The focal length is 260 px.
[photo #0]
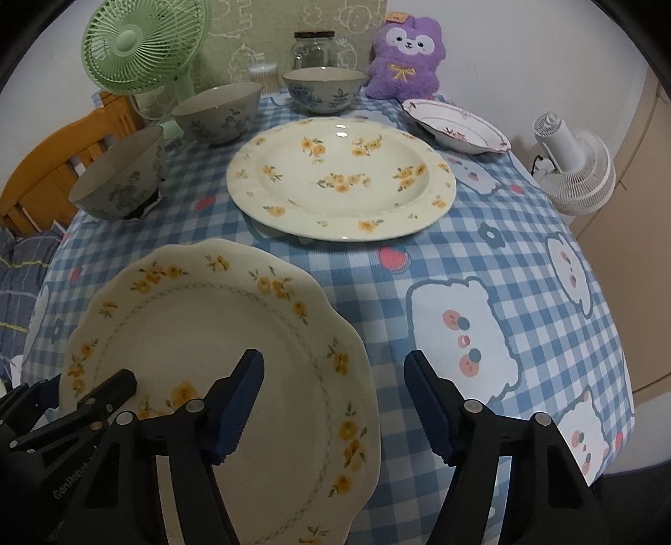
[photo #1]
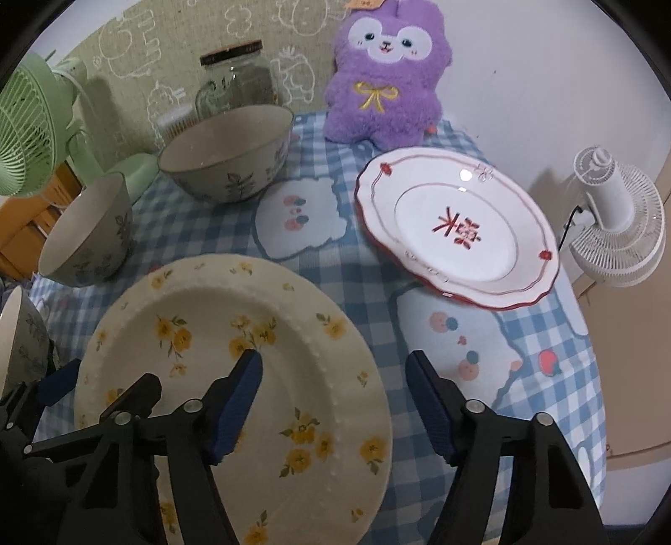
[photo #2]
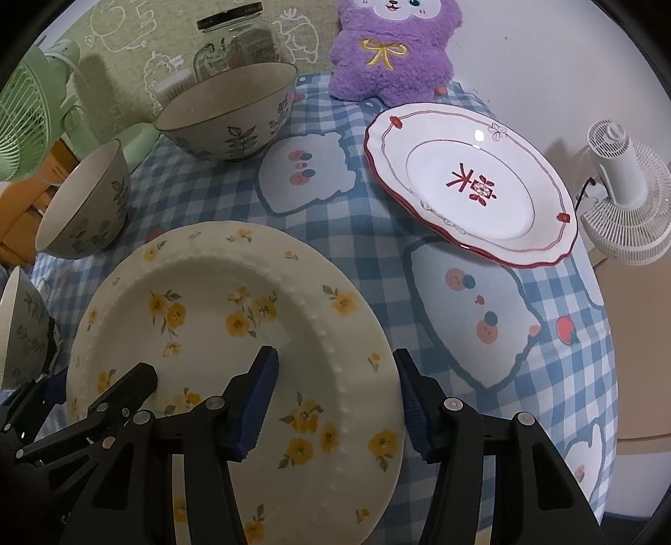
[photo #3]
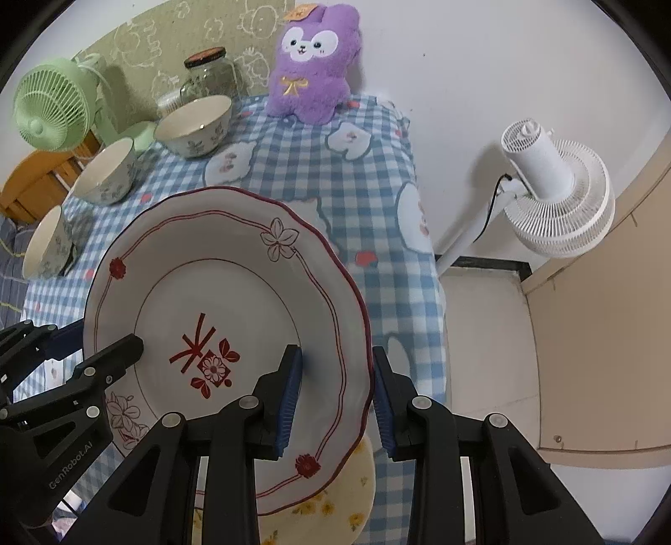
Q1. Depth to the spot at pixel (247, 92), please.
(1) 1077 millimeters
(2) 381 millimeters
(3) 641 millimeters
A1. (2) 381 millimeters

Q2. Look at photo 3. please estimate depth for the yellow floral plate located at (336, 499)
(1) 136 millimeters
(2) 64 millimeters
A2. (1) 136 millimeters

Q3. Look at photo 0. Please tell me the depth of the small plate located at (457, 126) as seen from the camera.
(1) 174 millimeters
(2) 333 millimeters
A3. (2) 333 millimeters

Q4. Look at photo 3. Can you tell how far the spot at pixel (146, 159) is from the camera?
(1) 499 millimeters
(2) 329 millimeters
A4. (2) 329 millimeters

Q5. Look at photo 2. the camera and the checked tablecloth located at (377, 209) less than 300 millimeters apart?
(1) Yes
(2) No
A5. (1) Yes

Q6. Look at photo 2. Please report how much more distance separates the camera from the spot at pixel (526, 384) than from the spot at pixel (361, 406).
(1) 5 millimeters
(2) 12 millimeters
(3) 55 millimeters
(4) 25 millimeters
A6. (4) 25 millimeters

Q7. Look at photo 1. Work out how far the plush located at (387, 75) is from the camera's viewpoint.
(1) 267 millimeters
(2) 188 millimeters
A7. (2) 188 millimeters

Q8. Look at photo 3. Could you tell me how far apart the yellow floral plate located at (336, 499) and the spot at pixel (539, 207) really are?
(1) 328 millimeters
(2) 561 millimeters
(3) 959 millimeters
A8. (2) 561 millimeters

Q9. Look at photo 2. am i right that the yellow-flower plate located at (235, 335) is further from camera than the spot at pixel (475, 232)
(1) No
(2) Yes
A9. (1) No

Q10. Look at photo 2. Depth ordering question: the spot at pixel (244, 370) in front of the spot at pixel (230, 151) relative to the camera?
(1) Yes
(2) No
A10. (1) Yes

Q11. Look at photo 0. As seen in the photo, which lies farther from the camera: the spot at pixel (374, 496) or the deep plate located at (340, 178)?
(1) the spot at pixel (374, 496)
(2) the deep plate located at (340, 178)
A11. (2) the deep plate located at (340, 178)

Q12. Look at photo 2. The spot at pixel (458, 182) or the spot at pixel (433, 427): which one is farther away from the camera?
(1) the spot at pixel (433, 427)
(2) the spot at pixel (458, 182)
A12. (2) the spot at pixel (458, 182)

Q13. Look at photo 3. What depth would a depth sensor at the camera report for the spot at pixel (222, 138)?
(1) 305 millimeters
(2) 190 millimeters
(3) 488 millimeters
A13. (1) 305 millimeters

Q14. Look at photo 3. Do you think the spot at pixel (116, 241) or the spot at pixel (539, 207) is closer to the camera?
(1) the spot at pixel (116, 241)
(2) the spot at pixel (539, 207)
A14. (1) the spot at pixel (116, 241)

